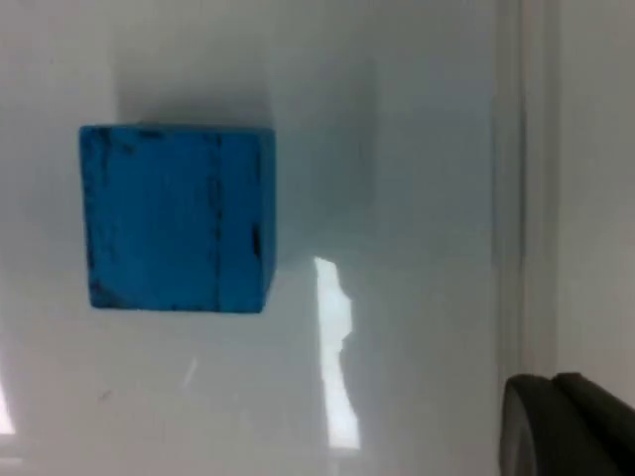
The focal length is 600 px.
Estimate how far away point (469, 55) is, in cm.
20.5
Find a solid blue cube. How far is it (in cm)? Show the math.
Location: (180, 198)
Endpoints: (177, 126), (177, 309)
Span in the image = 309 - 126 = 183 px
True span ~ 5.2 cm
Depth = focal length * true span / span in the image = 600 * 5.2 / 183 = 17.0 cm
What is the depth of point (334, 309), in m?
0.22
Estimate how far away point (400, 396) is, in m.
0.23
